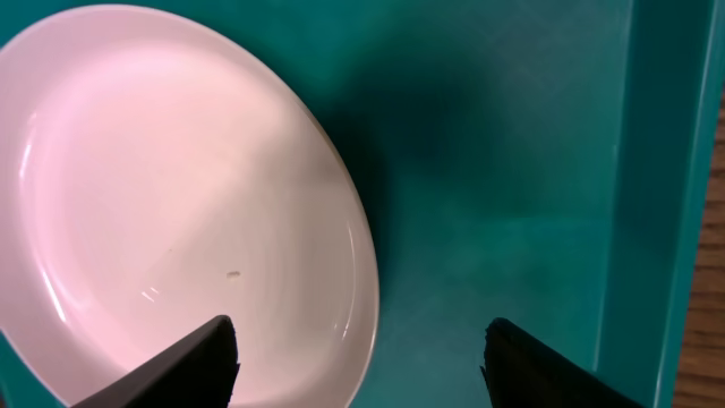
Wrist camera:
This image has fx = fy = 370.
Q: Where does the white bowl @ <182, 215> sit laterally compared with the fingertips?
1) left: 7.5 cm
2) right: 7.5 cm
A: 1
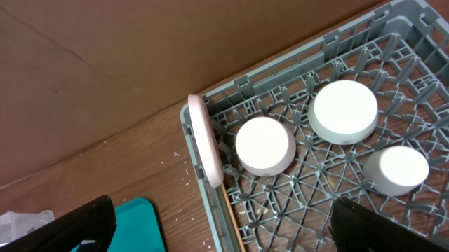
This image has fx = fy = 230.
Q: Where does the white bowl @ <342, 114> sit laterally compared with the fingertips?
1) right: 19.9 cm
2) left: 19.9 cm
A: 1
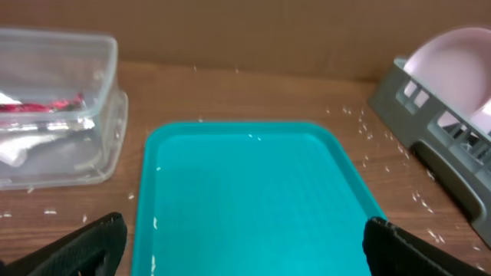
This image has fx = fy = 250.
Q: Where does the teal tray @ <258, 205> sit laterally compared with the fingertips? [cm]
A: right: 1.5 cm
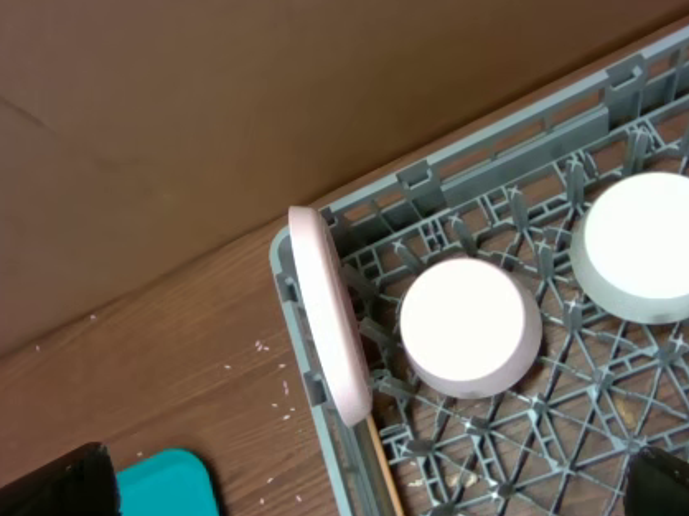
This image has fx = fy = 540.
Q: Where does the white bowl @ <650, 253> sit laterally compared with the fingertips?
1) left: 19.9 cm
2) right: 19.9 cm
A: 2
